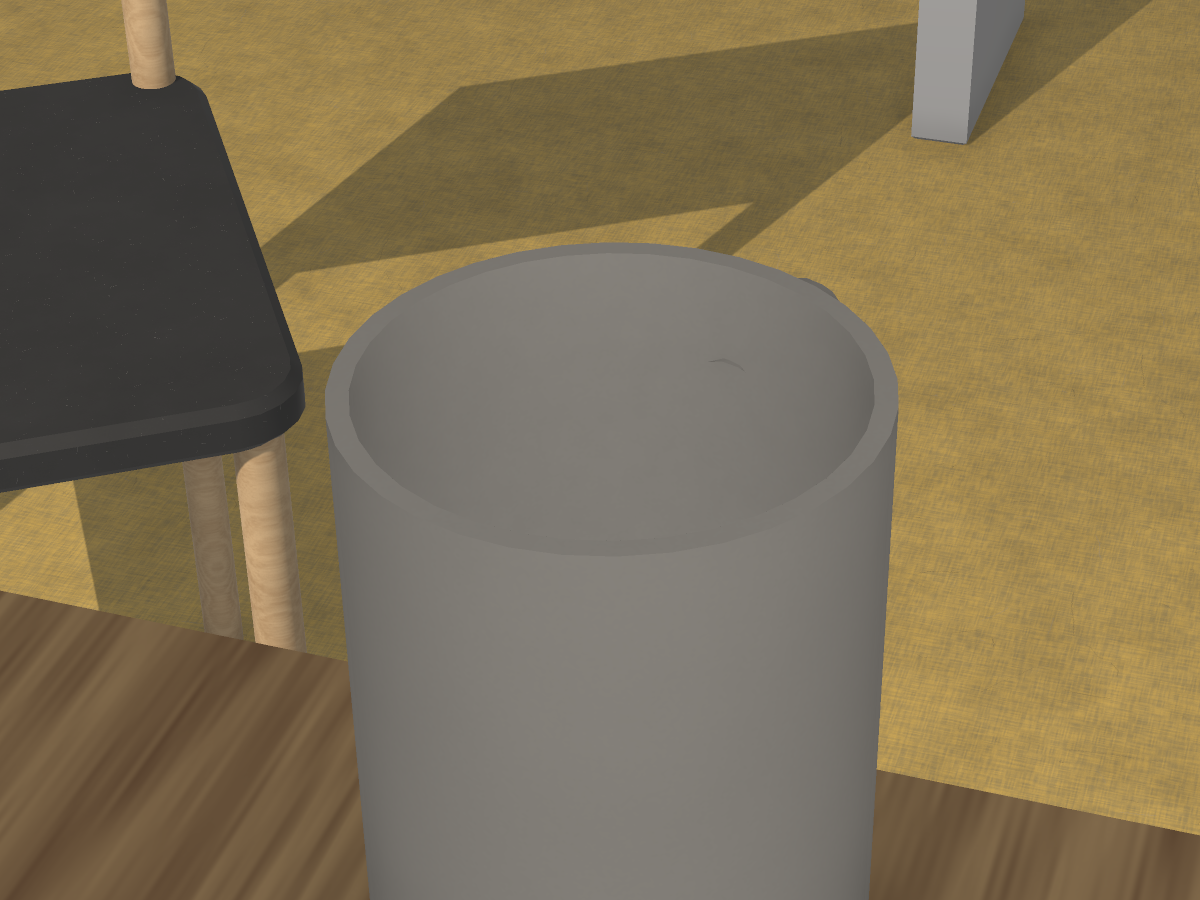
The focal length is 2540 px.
What's the distance from my viewpoint to the mug at <625, 651>? A rough figure will do. Spell it out.
Thirty centimetres
Please report the distance between the lens and pixel <922, 78>. A rough figure will do. Spell it out.
Two hundred fifty centimetres
Which of pixel <836, 847> or pixel <769, 27> is the shorter distance from the camera?
Pixel <836, 847>
What's the camera's distance to pixel <756, 239>? A rough figure will do. Spell it out.
Two hundred thirty-eight centimetres
Now find how far pixel <948, 2> is from the mug at <625, 651>. A rough figure will do. Spell it out.
Two hundred twenty-two centimetres
How much distance separates the camera from pixel <948, 2>? A rough figure will do. Spell it out.
Two hundred forty-four centimetres
How far back from the lens is pixel <806, 267>? A rough figure will do. Spell it out.
Two hundred thirty-three centimetres
